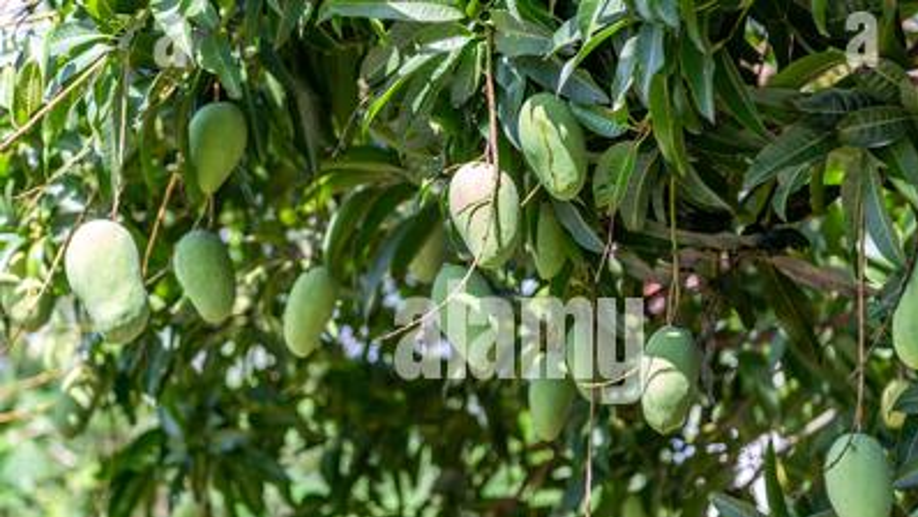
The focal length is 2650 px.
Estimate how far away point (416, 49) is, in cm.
269.4
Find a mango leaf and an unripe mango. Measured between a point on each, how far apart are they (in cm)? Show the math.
Mango leaf: pixel (789, 153), depth ≈ 267.0 cm
Unripe mango: pixel (107, 280), depth ≈ 268.6 cm
Offset in the image plane ≈ 70.1 cm
Depth offset = 268.6 − 267.0 = 1.6 cm
Straight-line distance = √(offset in the image plane² + depth offset²) = √(70.1² + 1.6²) = 70.1 cm
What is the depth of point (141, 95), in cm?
285.7
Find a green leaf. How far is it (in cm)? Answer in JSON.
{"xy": [667, 125], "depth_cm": 258.7}
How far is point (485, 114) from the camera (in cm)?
271.0
